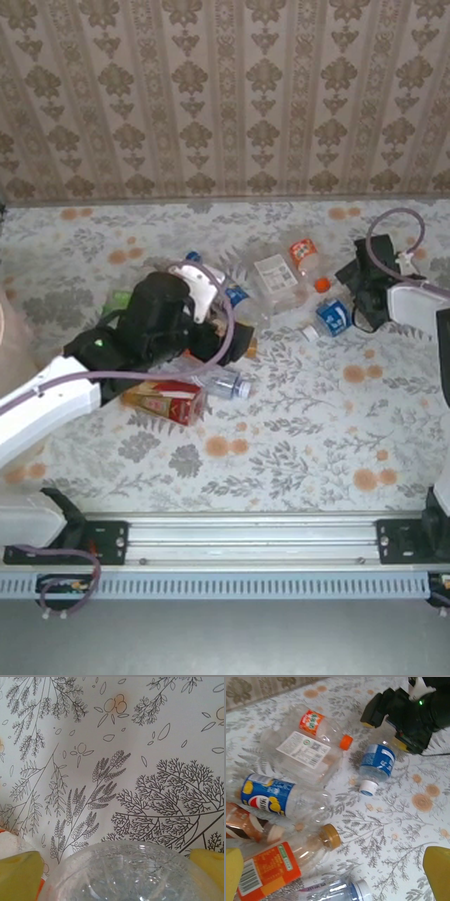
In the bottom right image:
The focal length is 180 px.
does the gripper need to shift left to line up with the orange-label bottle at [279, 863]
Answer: Yes.
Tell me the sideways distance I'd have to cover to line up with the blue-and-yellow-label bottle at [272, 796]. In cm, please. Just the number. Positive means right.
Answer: -9.0
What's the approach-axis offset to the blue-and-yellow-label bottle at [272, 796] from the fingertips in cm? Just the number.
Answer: 17.8
